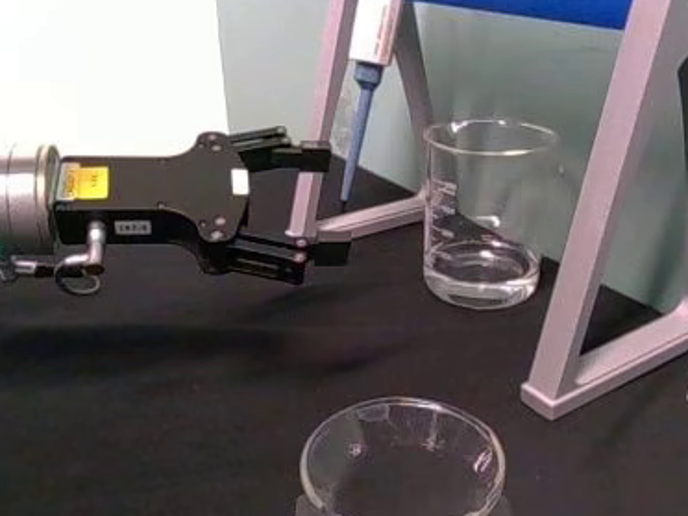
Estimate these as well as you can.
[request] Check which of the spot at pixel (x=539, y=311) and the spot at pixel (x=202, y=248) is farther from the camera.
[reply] spot at pixel (x=539, y=311)
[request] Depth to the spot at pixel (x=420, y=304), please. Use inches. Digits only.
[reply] 20.7
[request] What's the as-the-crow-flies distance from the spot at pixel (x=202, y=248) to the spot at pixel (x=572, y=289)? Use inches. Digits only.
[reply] 7.7
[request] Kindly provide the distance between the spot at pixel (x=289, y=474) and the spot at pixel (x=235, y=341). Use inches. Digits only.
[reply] 5.4
